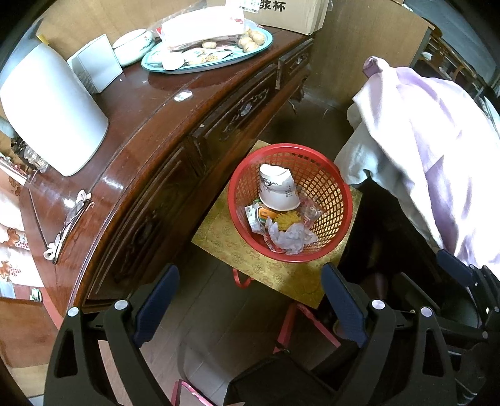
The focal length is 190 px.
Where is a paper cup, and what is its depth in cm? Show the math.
Location: (278, 190)
Endpoints: (259, 187), (296, 186)
Apparent size = sqrt((296 - 259)^2 + (187 - 186)^2) = 37 px
Actual size ≈ 7.1 cm
Depth = focal length * actual size / apparent size = 190 * 7.1 / 37 = 36.5 cm
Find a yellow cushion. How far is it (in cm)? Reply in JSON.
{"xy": [218, 240], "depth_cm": 46.6}
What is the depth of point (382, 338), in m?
0.04
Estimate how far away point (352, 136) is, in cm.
26.5
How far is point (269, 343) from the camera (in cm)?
53.7
